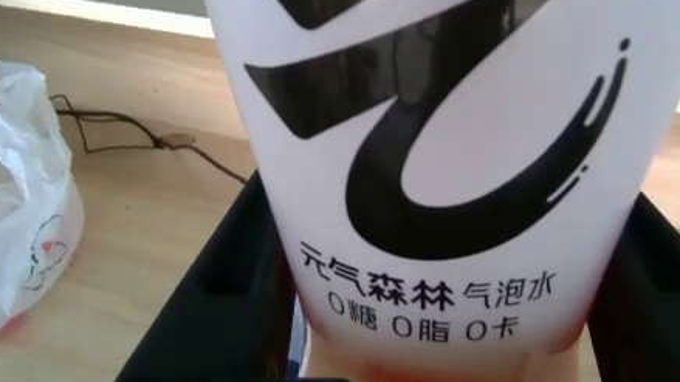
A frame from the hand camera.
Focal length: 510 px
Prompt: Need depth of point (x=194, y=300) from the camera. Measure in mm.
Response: ~80 mm

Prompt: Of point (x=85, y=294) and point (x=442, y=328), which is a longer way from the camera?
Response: point (x=85, y=294)

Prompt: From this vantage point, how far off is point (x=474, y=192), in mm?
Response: ~63 mm

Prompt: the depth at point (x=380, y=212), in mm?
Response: ~68 mm

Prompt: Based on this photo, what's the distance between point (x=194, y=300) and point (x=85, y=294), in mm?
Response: ~368 mm

